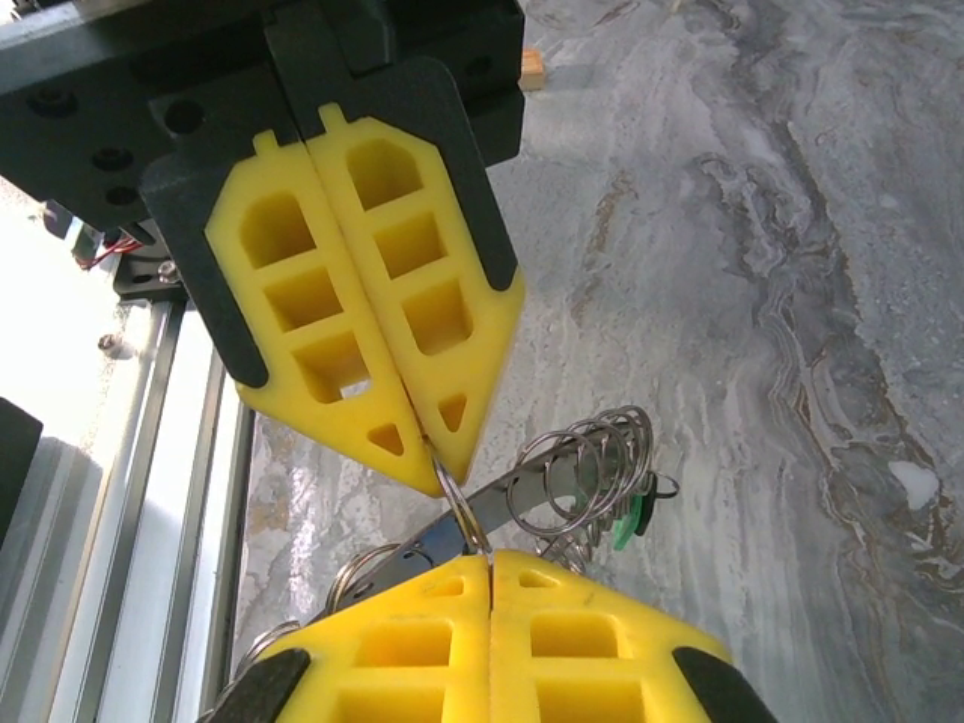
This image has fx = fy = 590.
Could you work out how far sideways the hand needs to shift to line up with the small wooden block in centimetres? Return JSON. Positive means right. Answer: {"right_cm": 3.5}
How far in front of the end effector tip, along its axis, is the small wooden block in centimetres? Return JSON. Answer: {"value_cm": 38.9}
you need to point at the small wooden block - up or down in your camera picture? Return JSON. Answer: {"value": "up"}
